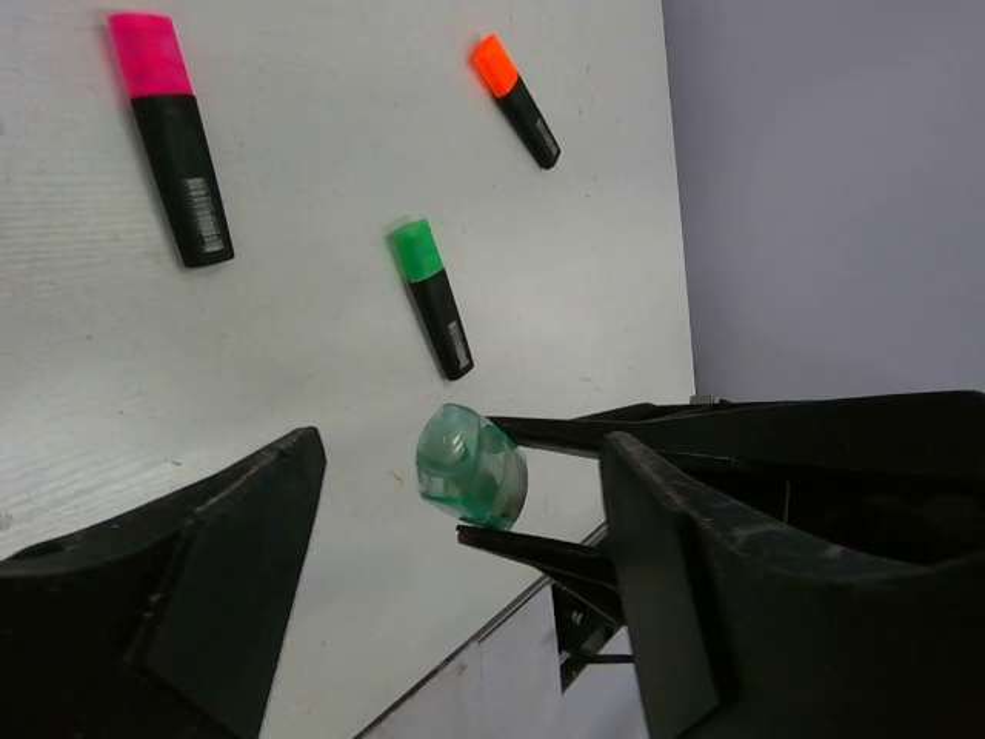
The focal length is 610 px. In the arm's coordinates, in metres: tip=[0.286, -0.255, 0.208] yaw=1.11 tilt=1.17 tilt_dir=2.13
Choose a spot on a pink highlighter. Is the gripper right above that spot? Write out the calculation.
Pink highlighter: pixel (171, 137)
Where the gripper would land: (418, 440)
Gap right in the image ~ 0.000 m
Gap up in the image ~ 0.122 m
Image right, in the arm's axes = (cos(yaw), sin(yaw)) = (cos(1.11), sin(1.11)) = (0.445, 0.896)
Image up, in the arm's axes = (-sin(yaw), cos(yaw)) = (-0.896, 0.445)
Move = gap right * image right + gap up * image up = 0.000 * (0.445, 0.896) + 0.122 * (-0.896, 0.445) = (-0.109, 0.054) m
Goal = tip + move = (0.286, -0.255) + (-0.109, 0.054) = (0.177, -0.201) m
Distance to move = sqrt((-0.109)**2 + 0.054**2) = 0.122 m
Lined up (within 0.02 m)? 0.122 >= 0.02, so no
